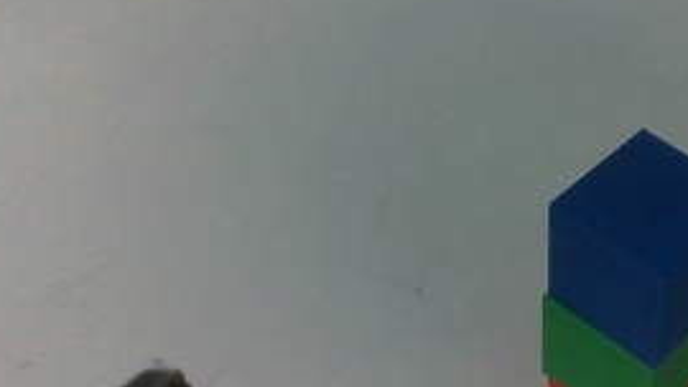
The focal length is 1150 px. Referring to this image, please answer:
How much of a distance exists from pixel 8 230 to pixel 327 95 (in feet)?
0.572

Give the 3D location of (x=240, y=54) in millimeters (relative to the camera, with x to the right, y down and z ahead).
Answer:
(-58, -79, 665)

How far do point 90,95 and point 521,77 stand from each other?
23.8 cm

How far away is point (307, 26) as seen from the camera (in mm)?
674

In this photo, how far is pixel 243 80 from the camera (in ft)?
2.136

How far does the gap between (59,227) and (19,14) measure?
17.6 centimetres

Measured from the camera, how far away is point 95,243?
59.0cm

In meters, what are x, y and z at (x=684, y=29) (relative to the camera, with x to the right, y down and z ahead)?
(0.193, -0.094, 0.637)

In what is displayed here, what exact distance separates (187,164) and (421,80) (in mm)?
133

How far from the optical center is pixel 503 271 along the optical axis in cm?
54.6

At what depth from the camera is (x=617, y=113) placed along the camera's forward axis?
1.974 ft

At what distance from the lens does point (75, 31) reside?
69.8 cm

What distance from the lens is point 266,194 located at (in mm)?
596

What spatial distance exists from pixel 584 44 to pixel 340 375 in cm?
24.4

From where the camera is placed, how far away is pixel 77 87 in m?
0.666

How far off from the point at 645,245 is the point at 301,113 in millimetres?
304

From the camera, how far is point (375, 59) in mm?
650

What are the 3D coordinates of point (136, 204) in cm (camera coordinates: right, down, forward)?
(-10.4, 0.5, 60.4)
